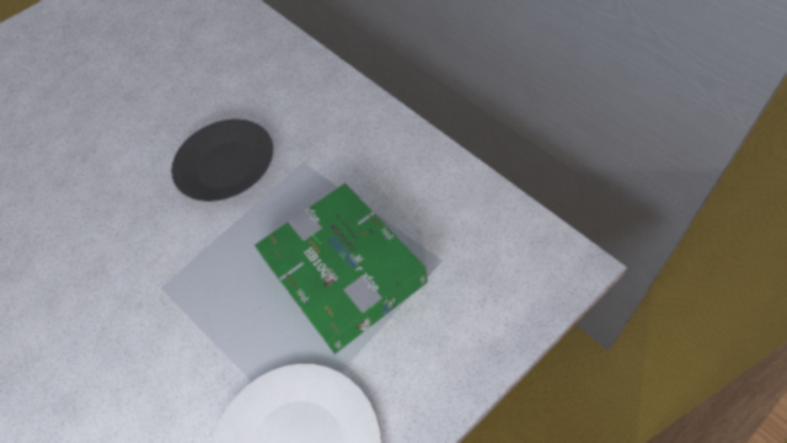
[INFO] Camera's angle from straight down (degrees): 33
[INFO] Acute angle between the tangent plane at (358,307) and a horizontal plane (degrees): 1
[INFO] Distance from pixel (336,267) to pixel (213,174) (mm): 352
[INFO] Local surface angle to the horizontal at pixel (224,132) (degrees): 28
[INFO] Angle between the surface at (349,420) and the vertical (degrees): 74
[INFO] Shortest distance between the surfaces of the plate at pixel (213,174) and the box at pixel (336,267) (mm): 129
